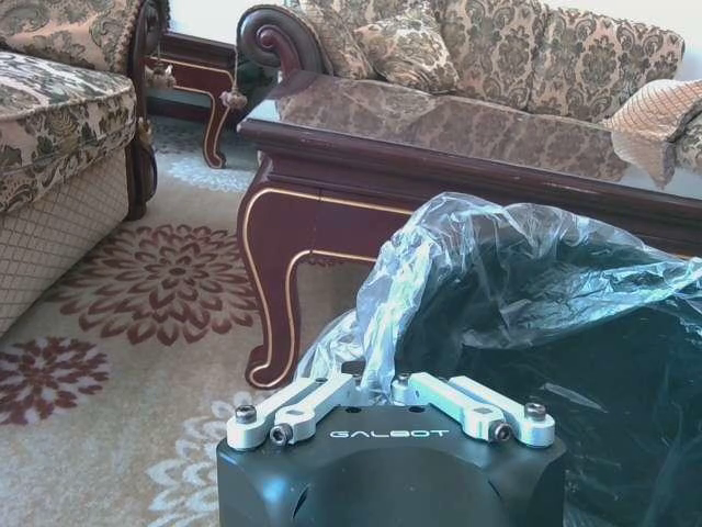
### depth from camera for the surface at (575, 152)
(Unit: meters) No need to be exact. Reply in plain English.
From where the picture was taken, the surface at (575, 152) is about 0.84 m away.

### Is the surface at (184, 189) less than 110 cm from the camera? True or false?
false

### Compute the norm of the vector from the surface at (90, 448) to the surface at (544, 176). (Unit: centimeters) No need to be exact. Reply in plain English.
Taking depth into account, the surface at (90, 448) and the surface at (544, 176) are 81 cm apart.

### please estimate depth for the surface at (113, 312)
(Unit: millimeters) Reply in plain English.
The distance between the lens and the surface at (113, 312) is 957 mm.

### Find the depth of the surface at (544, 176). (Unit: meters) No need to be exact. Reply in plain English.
The distance from the camera to the surface at (544, 176) is 0.62 m.

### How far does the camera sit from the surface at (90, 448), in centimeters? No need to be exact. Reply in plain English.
From where the picture was taken, the surface at (90, 448) is about 67 cm away.

